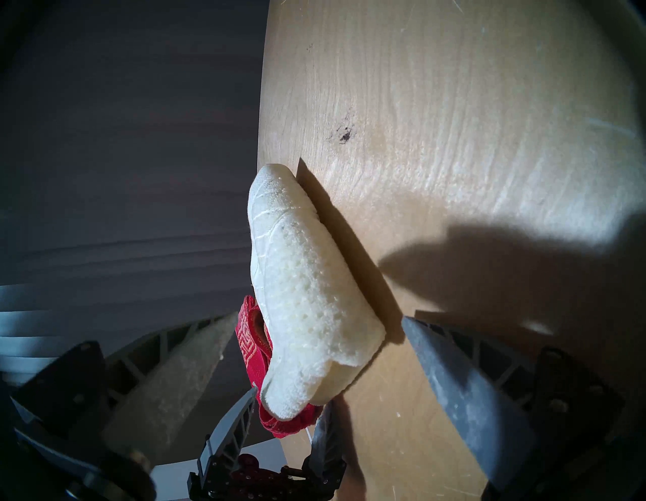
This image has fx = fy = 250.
For this image, determine the depth of the surface at (276, 331). Answer in mm. Roughly is fine. Answer: 162 millimeters.
closer to camera: the surface at (290, 191) or the surface at (130, 46)? Answer: The surface at (290, 191).
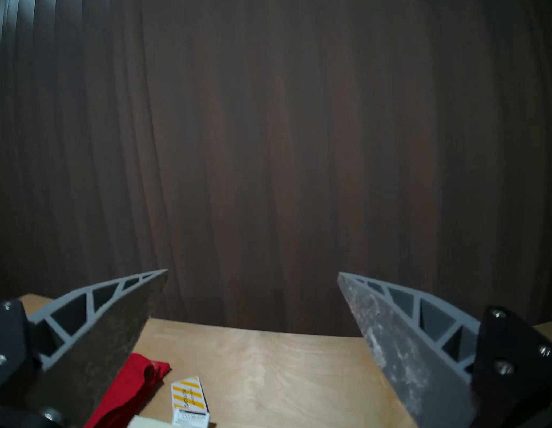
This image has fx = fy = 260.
For this image, determine the depth of the surface at (391, 7). Answer in mm. Roughly is fine. Answer: 690 millimeters.
closer to camera: the surface at (164, 312) or the surface at (375, 259)? Answer: The surface at (375, 259).
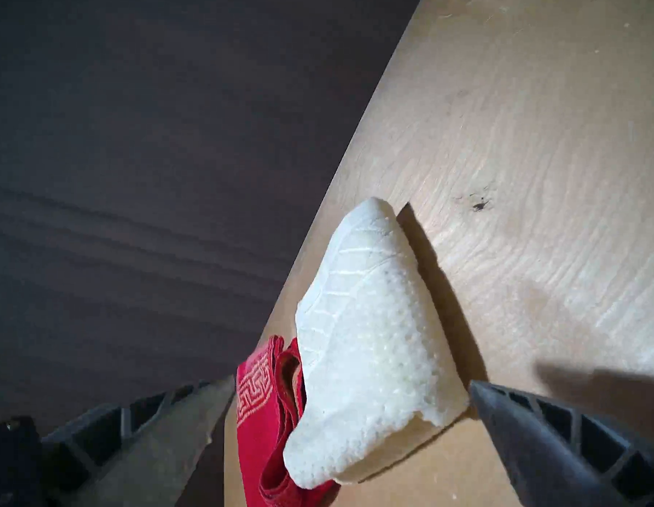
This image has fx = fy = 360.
For this image, determine the depth of the surface at (98, 82). Answer in mm. Roughly is fine. Answer: 836 millimeters.
closer to camera: the surface at (214, 356) or the surface at (53, 160)? Answer: The surface at (53, 160).
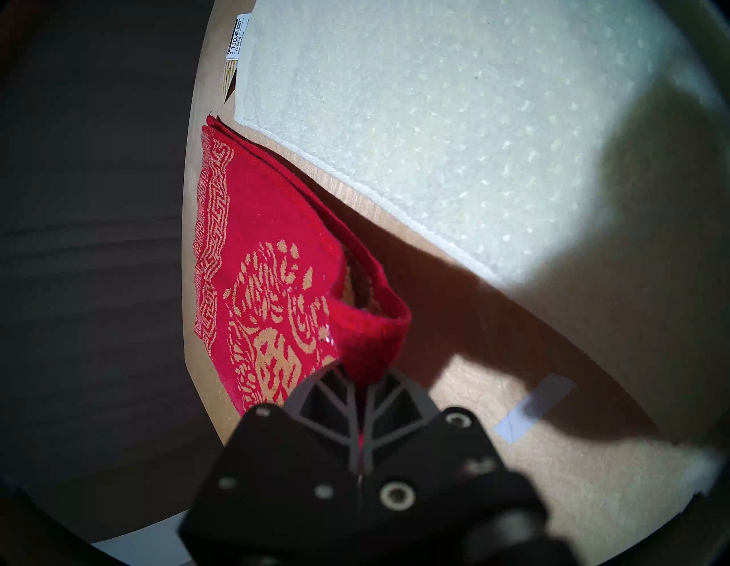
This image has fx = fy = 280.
For this image, determine the depth of the surface at (369, 109). Answer in mm. Roughly is fine. Answer: 129 millimeters.
closer to camera: the surface at (456, 123) or the surface at (284, 425)? Answer: The surface at (284, 425).
